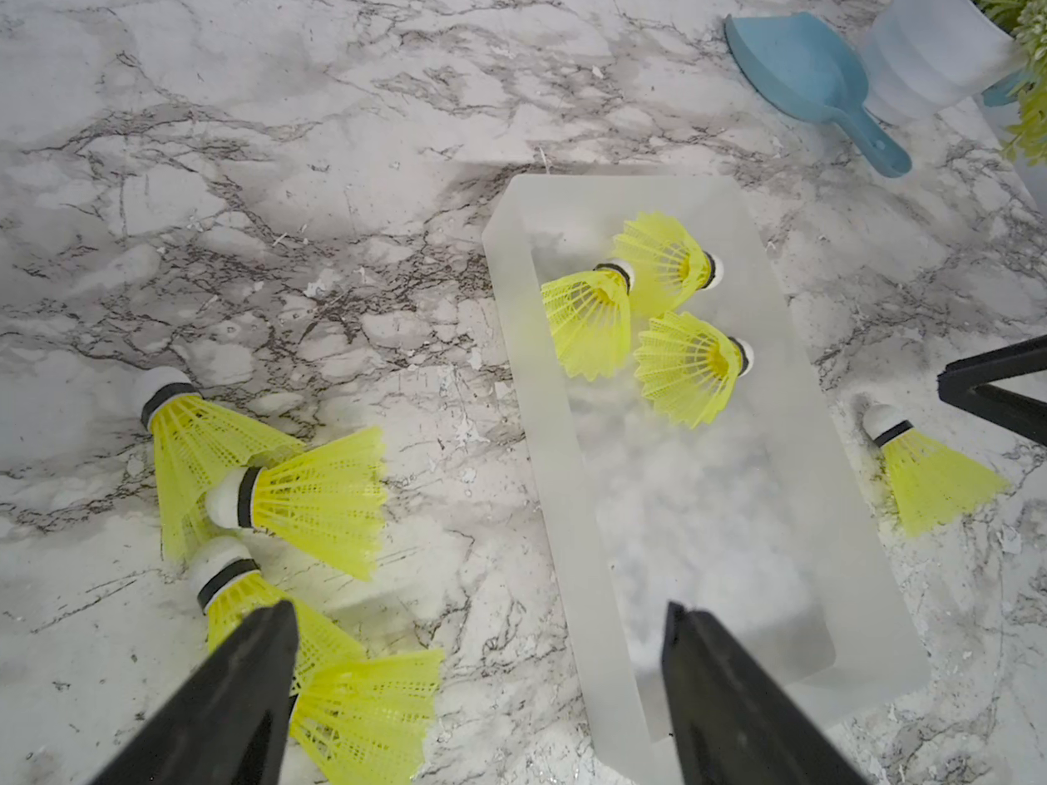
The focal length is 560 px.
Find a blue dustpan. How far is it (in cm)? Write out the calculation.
Position in the image: (797, 60)
Opposite edges: (744, 18), (906, 154)
Size in pixels = √((906 - 744)² + (154 - 18)²) = 212 px
Real size ≈ 18.8 cm
Distance from the camera = focal length × real size / size in pixels = 560 × 18.8 / 212 = 49.7 cm
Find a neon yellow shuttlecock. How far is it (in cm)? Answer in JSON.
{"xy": [310, 500], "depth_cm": 24.7}
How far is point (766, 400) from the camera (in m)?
0.375
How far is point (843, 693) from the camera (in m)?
0.296
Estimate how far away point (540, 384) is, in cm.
30.5
